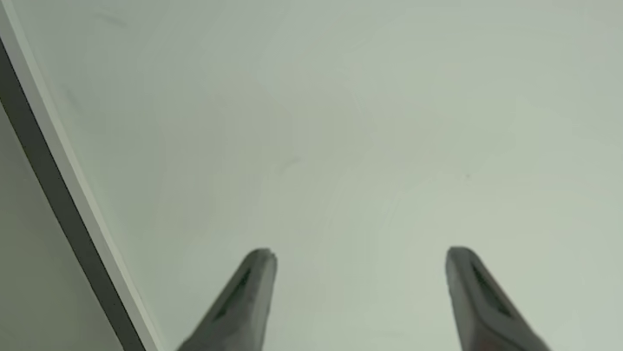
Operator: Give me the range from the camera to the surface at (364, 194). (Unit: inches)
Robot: 23.7 in
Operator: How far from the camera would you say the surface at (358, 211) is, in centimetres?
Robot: 61.3 cm
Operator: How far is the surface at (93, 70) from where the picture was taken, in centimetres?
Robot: 59.2 cm
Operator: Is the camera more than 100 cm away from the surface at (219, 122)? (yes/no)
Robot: No
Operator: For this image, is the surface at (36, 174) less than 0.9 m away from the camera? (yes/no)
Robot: Yes
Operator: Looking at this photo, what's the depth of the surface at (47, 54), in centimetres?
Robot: 59.3 cm
